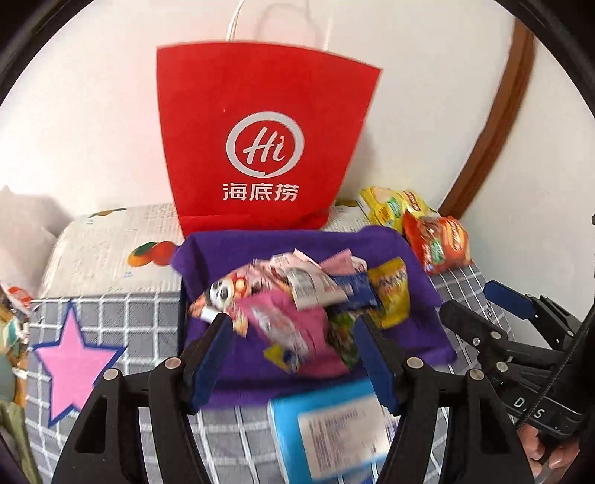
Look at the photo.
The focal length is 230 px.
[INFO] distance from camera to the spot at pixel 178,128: 18.0 cm
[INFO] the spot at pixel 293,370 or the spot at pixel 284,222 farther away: the spot at pixel 284,222
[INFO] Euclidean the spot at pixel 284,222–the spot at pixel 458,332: 26.2 cm
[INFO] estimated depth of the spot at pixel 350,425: 15.2 cm
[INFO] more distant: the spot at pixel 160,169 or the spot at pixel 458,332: the spot at pixel 160,169
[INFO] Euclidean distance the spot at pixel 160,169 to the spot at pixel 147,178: 3.1 cm
